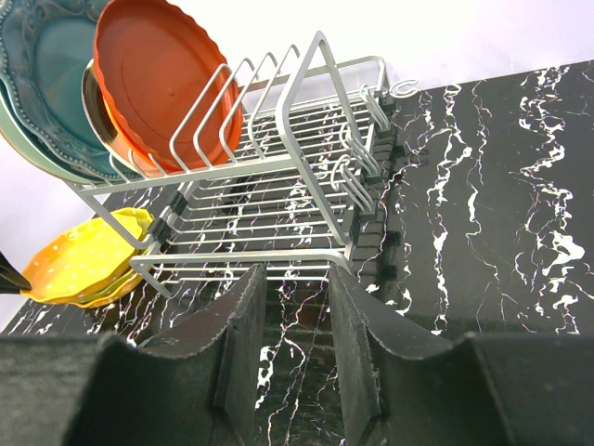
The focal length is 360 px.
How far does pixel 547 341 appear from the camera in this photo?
0.034m

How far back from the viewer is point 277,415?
1.217 ft

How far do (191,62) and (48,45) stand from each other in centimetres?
13.1

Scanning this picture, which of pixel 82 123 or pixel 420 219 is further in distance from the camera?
pixel 420 219

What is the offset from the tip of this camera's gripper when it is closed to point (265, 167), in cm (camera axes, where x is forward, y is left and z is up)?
(15.8, 2.8, 6.9)

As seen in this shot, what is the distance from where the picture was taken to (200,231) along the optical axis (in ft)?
2.008

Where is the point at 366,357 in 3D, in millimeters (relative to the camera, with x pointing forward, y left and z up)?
(71, -13, -26)

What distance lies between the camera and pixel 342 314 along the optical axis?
0.106 meters

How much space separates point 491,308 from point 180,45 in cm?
42.2

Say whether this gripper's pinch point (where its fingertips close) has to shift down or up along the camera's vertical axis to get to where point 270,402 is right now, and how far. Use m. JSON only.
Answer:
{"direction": "down", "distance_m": 0.166}

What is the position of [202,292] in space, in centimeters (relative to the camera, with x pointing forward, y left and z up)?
(52.3, 14.1, -9.4)

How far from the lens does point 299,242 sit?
1.705 feet

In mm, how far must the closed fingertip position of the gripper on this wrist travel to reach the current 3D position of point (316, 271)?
327

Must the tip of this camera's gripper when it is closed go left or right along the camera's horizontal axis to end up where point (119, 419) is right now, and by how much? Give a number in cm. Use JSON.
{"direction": "left", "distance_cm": 1.7}

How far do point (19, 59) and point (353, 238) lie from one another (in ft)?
1.136

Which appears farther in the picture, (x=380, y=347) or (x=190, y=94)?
(x=190, y=94)

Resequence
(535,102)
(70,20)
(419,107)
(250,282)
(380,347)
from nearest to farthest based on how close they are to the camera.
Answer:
(380,347) → (250,282) → (70,20) → (535,102) → (419,107)

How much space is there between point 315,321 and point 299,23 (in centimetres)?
50.0

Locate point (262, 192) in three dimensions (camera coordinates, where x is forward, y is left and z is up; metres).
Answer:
(0.626, 0.066, 0.059)

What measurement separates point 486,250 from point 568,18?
383 millimetres

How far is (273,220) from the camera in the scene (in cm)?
56.9

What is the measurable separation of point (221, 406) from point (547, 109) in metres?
0.610

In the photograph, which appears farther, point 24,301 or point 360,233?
point 24,301

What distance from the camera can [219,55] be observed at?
0.412 metres

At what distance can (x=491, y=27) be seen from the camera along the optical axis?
1.802ft

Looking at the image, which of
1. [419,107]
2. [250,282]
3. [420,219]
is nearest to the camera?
[250,282]

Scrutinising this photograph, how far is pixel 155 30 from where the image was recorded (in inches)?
14.12
